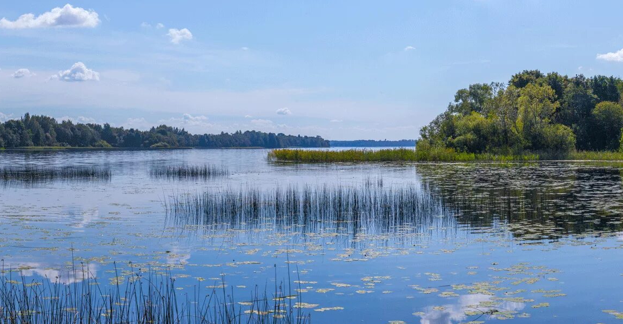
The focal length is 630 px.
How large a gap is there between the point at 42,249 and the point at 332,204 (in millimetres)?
7645

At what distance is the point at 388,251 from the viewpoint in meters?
11.0

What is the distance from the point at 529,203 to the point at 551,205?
797 millimetres

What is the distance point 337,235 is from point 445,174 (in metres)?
20.5

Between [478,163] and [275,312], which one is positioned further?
[478,163]

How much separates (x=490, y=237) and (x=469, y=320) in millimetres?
5815

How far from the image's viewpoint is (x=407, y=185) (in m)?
24.1

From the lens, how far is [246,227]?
46.2 ft

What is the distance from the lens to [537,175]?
30563 millimetres

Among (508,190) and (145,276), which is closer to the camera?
(145,276)

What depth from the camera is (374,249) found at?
36.6ft

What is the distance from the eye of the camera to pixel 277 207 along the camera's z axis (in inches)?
668

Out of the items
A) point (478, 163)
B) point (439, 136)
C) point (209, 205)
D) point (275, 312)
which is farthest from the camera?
point (439, 136)

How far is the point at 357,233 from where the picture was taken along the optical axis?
13058mm

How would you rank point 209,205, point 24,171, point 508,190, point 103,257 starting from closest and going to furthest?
point 103,257, point 209,205, point 508,190, point 24,171

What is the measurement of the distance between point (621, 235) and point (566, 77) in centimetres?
6180

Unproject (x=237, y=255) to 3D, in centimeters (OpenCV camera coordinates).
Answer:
(-125, 159, 1072)

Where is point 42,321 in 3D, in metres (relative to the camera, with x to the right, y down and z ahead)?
(-2.61, 1.55, 6.23)

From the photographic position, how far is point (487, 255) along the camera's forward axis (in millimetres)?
10443

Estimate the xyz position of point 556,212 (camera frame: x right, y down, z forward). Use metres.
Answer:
(6.37, 1.31, 16.07)

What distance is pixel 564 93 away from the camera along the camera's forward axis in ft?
207

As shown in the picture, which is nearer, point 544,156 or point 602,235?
point 602,235

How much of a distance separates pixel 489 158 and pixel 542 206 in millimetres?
34030
